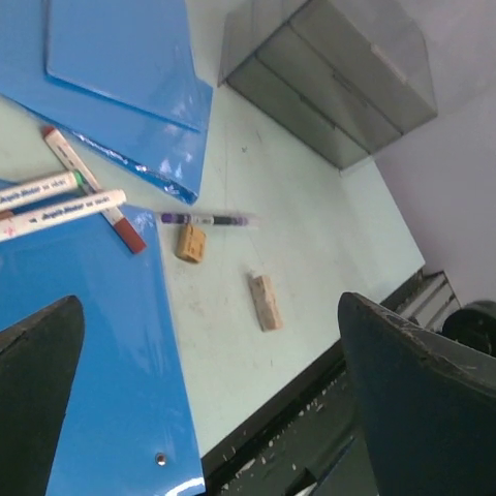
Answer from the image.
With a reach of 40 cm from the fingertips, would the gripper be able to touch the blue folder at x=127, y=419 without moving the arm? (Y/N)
Y
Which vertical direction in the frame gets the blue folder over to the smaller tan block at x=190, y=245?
up
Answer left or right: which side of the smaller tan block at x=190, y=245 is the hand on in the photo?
right
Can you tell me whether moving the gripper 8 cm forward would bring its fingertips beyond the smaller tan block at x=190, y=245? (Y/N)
N
